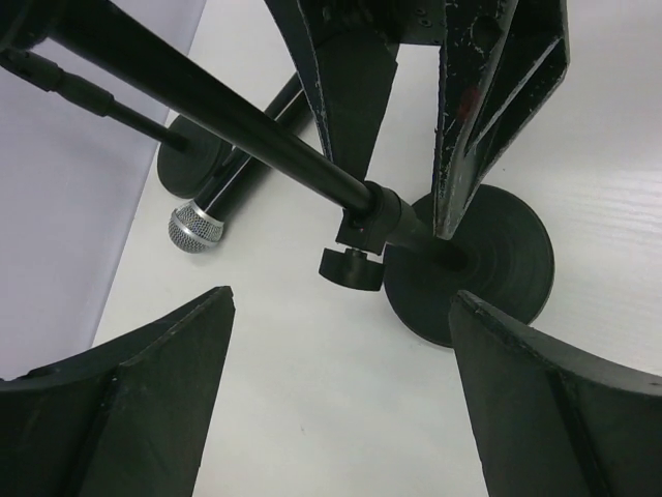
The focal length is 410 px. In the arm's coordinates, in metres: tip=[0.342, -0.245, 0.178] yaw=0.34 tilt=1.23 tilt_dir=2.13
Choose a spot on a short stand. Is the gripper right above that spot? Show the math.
Short stand: pixel (502, 237)
Going straight down, the gripper lands at: (462, 334)
Error right in the picture ≈ 0.035 m
Error up in the picture ≈ 0.059 m
Picture right, in the arm's axes = (cos(yaw), sin(yaw)) = (cos(0.34), sin(0.34)) = (0.943, 0.333)
Picture up, in the arm's axes = (-sin(yaw), cos(yaw)) = (-0.333, 0.943)
Move = error right * picture right + error up * picture up = 0.035 * (0.943, 0.333) + 0.059 * (-0.333, 0.943) = (0.013, 0.067) m
Target = tip + move = (0.342, -0.245) + (0.013, 0.067) = (0.355, -0.178) m
Length of the move = sqrt(0.013^2 + 0.067^2) = 0.068 m
Lined up (within 0.02 m)? 0.068 >= 0.02, so no
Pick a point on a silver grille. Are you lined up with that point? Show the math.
Silver grille: pixel (193, 232)
Going straight down, the gripper lands at: (462, 334)
Error right in the picture ≈ -0.224 m
Error up in the picture ≈ 0.098 m
Picture right, in the arm's axes = (cos(yaw), sin(yaw)) = (cos(0.34), sin(0.34)) = (0.943, 0.333)
Picture up, in the arm's axes = (-sin(yaw), cos(yaw)) = (-0.333, 0.943)
Move = error right * picture right + error up * picture up = -0.224 * (0.943, 0.333) + 0.098 * (-0.333, 0.943) = (-0.244, 0.018) m
Target = tip + move = (0.342, -0.245) + (-0.244, 0.018) = (0.098, -0.227) m
Length of the move = sqrt((-0.244)^2 + 0.018^2) = 0.245 m
Lined up (within 0.02 m)? 0.245 >= 0.02, so no
